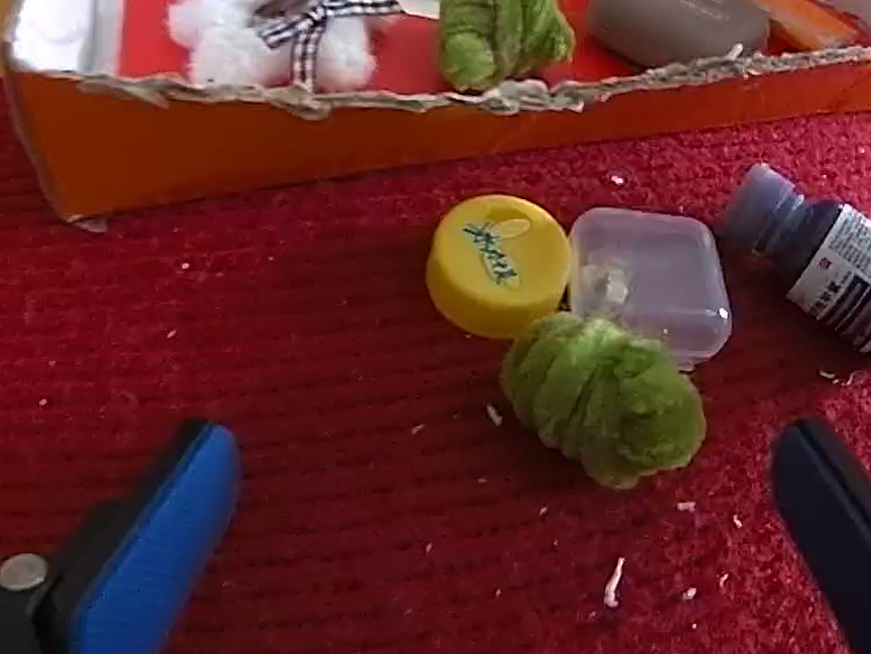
**If the picture were flipped upside down, would the yellow cap seen at [499, 264] be above the white plush bear seen at [215, 23]?**
yes

**Would a leftward swipe starting at the green fuzzy ball seen at [602, 395], as seen by the camera, head toward the purple bottle seen at [839, 264]?**
no

**If the orange packet seen at [806, 29] and the yellow cap seen at [499, 264] were towed in a line straight toward the camera, would the orange packet seen at [806, 29] be in front?**
no

**If the aim is to nudge the yellow cap seen at [499, 264] so it ends up further from the orange packet seen at [806, 29], should the gripper contact the yellow cap seen at [499, 264] on its right or left side from the camera's perspective?**
right

**Measuring in pixels up from the bottom edge of the photo, is the purple bottle seen at [839, 264] at a lesser height than the white plush bear seen at [215, 23]?**
yes

**Looking from the bottom of the picture upward, is the yellow cap seen at [499, 264] seen earlier than the green fuzzy ball seen at [602, 395]?**
no

